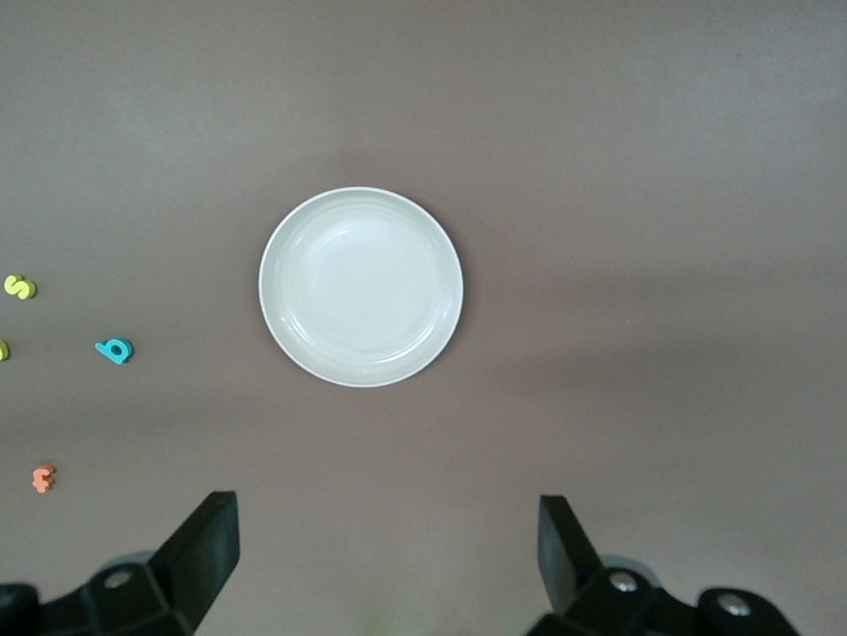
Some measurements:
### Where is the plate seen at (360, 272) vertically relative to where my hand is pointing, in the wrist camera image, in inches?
up: 2.6

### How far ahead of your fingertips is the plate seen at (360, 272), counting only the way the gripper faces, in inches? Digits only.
14.3

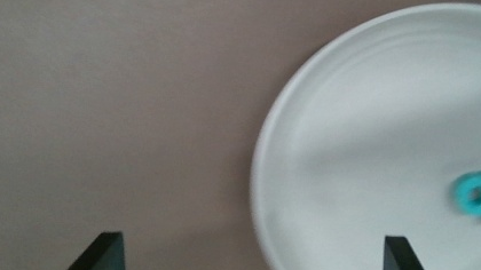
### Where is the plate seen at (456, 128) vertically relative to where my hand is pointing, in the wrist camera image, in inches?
up: 0.9

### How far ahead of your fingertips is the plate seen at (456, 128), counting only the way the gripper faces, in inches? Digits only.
3.6

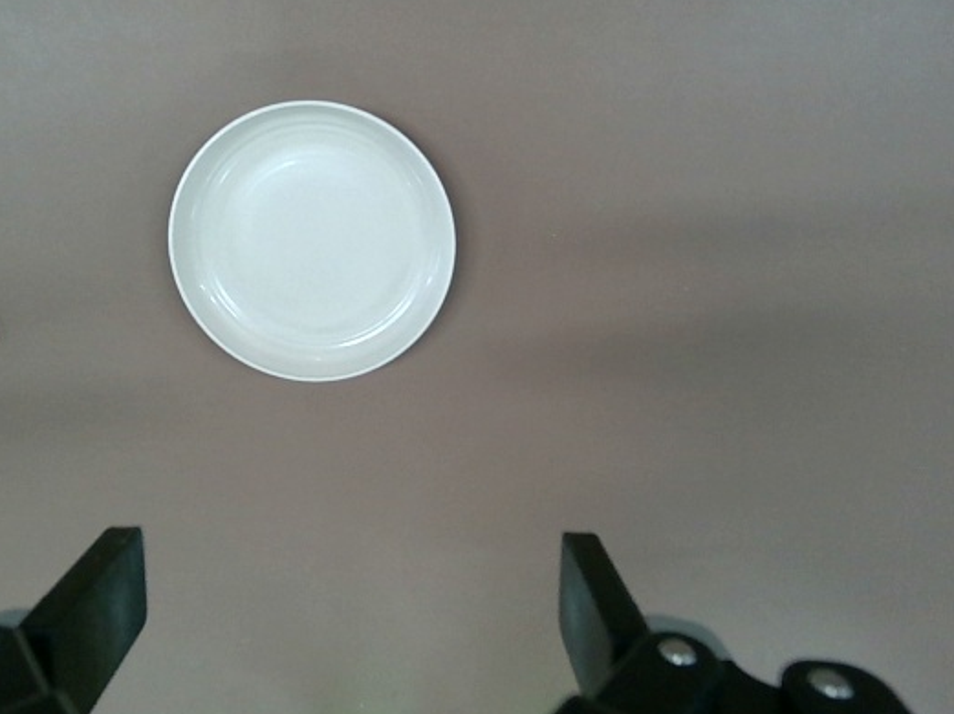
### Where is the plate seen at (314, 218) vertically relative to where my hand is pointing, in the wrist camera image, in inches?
up: 2.8

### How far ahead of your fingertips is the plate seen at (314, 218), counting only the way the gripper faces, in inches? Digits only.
14.0

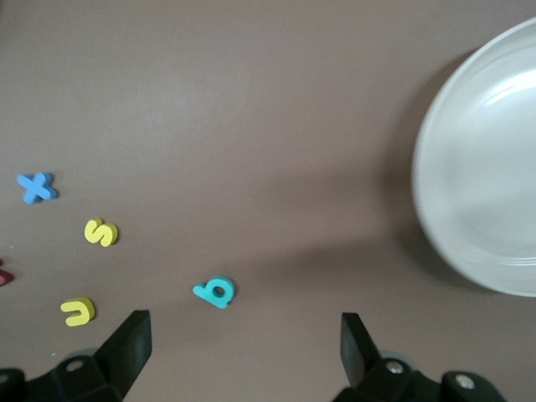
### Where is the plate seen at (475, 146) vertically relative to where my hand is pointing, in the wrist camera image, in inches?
up: 3.6

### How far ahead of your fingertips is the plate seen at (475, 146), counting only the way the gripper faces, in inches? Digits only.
3.5

